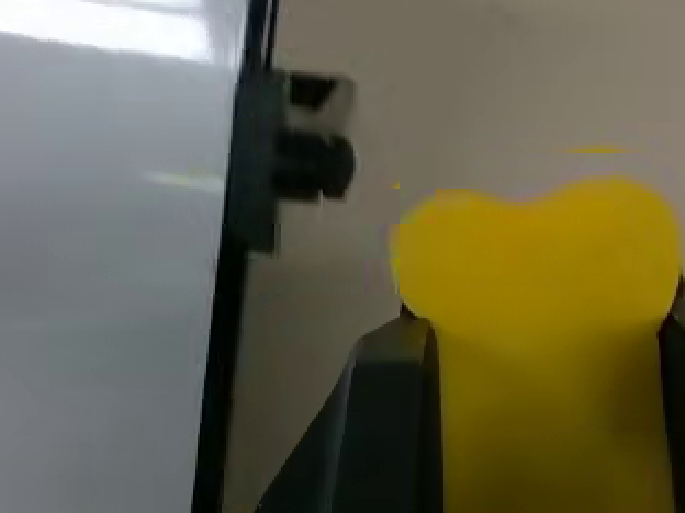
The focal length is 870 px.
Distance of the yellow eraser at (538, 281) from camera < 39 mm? no
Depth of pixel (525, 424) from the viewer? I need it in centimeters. 9.1 cm
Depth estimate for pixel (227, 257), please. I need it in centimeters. 14.2 cm
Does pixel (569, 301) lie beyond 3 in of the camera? yes
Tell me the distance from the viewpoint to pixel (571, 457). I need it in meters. 0.089 m
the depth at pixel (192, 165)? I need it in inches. 5.6 in
